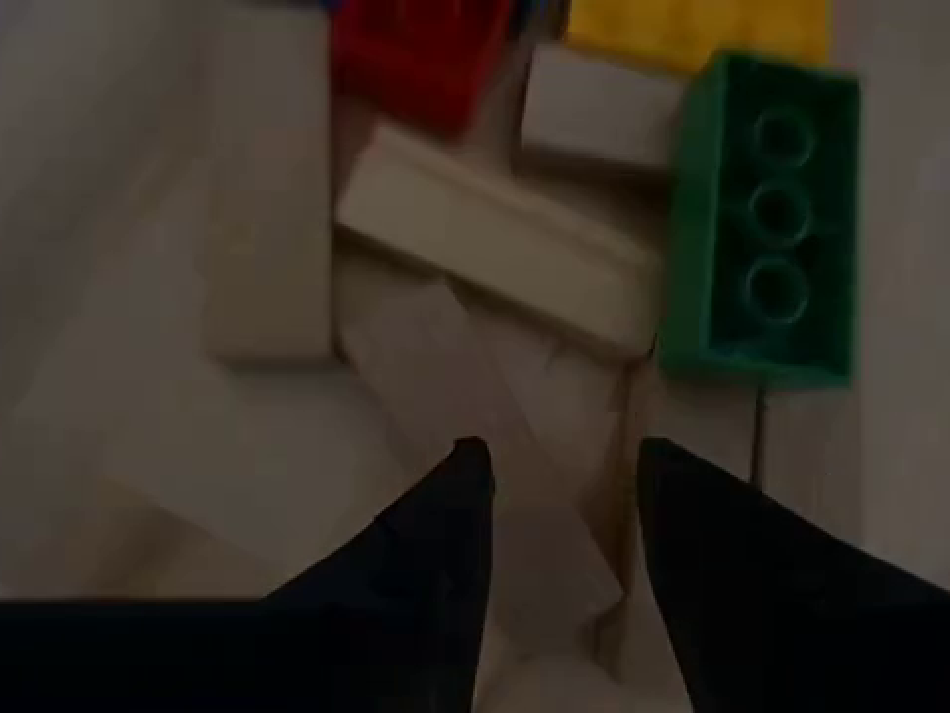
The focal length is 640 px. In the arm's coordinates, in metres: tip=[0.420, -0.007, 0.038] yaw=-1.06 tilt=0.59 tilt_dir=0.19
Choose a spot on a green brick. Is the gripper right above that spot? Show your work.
Green brick: pixel (768, 218)
Where the gripper would land: (537, 479)
Offset right in the picture ≈ 0.042 m
Offset up in the picture ≈ 0.050 m
Picture right, in the arm's axes = (cos(yaw), sin(yaw)) = (cos(-1.06), sin(-1.06)) = (0.489, -0.872)
Picture up, in the arm's axes = (-sin(yaw), cos(yaw)) = (0.872, 0.489)
Move = offset right * picture right + offset up * picture up = 0.042 * (0.489, -0.872) + 0.050 * (0.872, 0.489) = (0.064, -0.012) m
Target = tip + move = (0.420, -0.007) + (0.064, -0.012) = (0.484, -0.019) m
Distance to move = sqrt(0.064^2 + (-0.012)^2) = 0.065 m
Lined up (within 0.02 m)? 0.065 >= 0.02, so no
